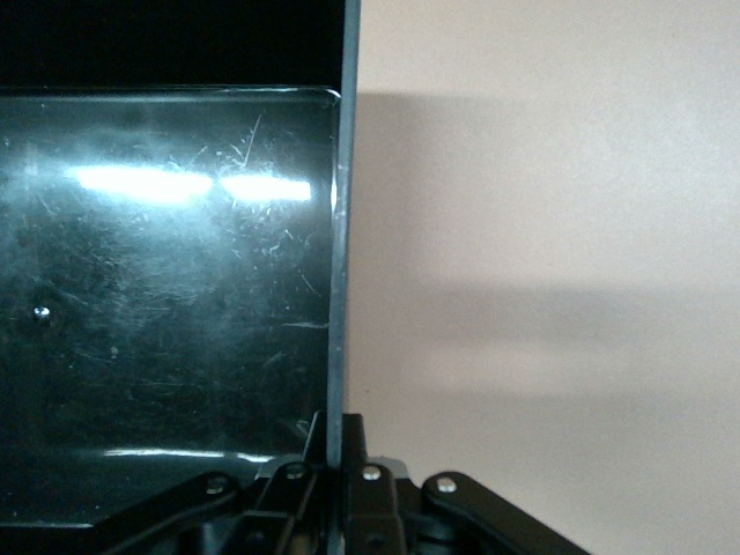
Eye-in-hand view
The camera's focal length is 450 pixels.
* **relative depth the point at (79, 200) wrt the thin wall at pixel (340, 230):** 9.9 cm
* **the point at (162, 415)/the point at (50, 45) farther from lens:** the point at (162, 415)
* **the point at (359, 157) z-depth:** 21.6 cm
